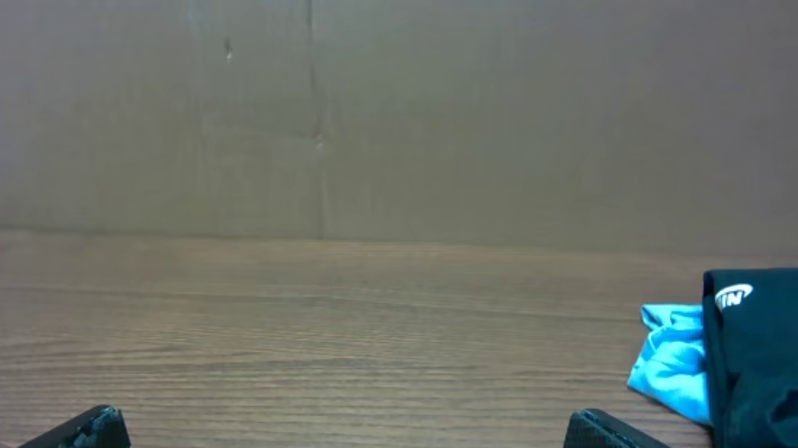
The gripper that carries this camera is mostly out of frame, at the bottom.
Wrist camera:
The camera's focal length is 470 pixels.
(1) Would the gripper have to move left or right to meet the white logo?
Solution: Should be right.
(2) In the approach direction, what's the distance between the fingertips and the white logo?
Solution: 239 millimetres along the approach axis.
